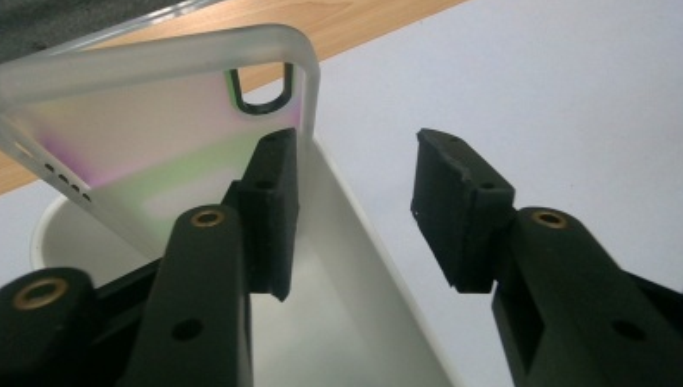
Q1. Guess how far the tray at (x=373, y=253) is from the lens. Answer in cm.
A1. 12.9 cm.

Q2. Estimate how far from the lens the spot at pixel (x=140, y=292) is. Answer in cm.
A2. 7.4 cm.

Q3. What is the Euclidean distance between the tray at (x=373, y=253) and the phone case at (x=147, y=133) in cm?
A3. 7.9 cm.

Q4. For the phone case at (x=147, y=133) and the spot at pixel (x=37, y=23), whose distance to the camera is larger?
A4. The spot at pixel (x=37, y=23).

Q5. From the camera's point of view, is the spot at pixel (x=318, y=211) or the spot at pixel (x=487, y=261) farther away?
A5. The spot at pixel (x=318, y=211).

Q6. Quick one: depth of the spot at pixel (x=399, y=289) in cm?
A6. 12.1 cm.

